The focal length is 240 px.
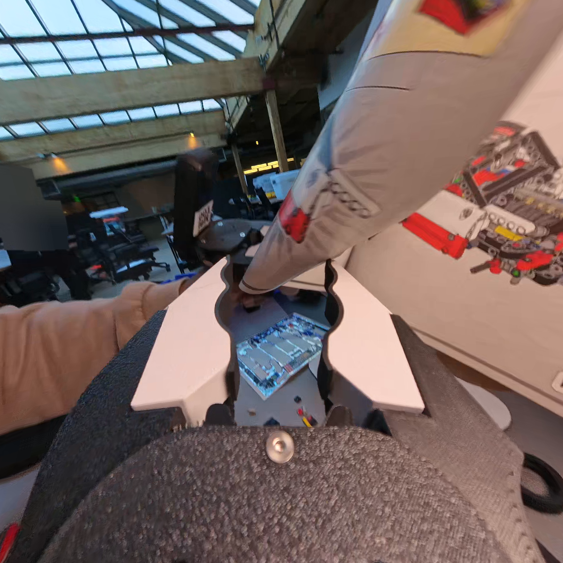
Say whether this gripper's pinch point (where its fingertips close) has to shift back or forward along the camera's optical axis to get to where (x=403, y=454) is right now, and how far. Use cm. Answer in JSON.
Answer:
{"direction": "back", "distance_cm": 10.4}

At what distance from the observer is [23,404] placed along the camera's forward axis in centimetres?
29.1

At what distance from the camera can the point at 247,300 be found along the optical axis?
28.0cm

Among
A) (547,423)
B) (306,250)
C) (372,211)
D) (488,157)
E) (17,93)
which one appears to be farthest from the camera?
(17,93)

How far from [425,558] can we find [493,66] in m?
0.111

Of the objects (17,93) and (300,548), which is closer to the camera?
(300,548)

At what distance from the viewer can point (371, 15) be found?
3827mm

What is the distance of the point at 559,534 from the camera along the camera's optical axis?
18.5 centimetres

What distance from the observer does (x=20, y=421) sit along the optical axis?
293 mm

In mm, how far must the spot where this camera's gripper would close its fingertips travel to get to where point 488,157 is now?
153

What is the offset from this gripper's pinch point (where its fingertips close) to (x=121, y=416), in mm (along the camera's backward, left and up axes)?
(94, 40, -48)

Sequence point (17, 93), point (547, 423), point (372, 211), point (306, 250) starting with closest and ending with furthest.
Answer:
point (372, 211)
point (306, 250)
point (547, 423)
point (17, 93)

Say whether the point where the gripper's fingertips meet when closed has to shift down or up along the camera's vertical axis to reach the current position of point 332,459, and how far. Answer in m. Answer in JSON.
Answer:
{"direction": "down", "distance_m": 0.050}

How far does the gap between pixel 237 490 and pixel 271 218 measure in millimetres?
3871

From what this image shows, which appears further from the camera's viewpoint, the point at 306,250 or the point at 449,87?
the point at 306,250

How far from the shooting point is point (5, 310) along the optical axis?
316 mm

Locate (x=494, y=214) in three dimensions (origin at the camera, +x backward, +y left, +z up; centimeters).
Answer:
(-15.2, -13.7, 4.3)

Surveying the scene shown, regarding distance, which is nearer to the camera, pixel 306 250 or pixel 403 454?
pixel 403 454

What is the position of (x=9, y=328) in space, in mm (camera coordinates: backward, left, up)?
(-298, 342, -59)

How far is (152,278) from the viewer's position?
395.3 cm

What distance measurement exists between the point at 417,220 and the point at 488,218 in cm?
4.2

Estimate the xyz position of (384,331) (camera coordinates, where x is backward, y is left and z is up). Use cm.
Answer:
(-8.3, -3.6, -1.8)

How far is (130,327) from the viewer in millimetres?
315

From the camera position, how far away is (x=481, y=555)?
3.7cm

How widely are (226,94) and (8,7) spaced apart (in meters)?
3.340

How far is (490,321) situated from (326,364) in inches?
5.43

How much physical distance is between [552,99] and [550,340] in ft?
0.456
